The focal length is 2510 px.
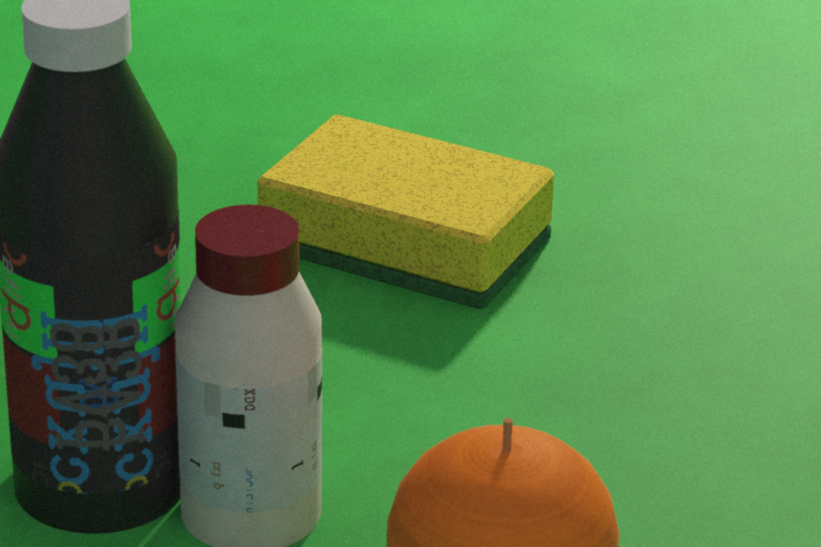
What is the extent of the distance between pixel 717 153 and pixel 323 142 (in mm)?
163

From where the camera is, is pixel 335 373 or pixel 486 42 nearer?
pixel 335 373

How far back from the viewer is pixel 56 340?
0.72 m

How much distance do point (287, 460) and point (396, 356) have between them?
0.379 feet

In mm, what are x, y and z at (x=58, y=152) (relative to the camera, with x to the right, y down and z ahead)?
(-98, -34, 700)

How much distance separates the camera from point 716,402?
82.8 centimetres

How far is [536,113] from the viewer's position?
1005mm

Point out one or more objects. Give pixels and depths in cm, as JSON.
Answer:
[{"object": "sponge", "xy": [412, 208], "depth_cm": 87.6}]

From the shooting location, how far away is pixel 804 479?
79.1 cm

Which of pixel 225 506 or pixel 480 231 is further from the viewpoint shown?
pixel 480 231

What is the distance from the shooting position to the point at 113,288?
71.7 centimetres

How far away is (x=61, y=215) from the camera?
703mm

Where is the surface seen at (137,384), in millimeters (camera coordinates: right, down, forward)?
(-80, 32, 737)

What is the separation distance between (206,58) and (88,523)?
0.33 metres

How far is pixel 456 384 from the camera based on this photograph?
32.85 inches

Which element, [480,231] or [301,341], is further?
[480,231]

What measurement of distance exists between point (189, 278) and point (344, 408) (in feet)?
0.32

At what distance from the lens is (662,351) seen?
85.4 centimetres
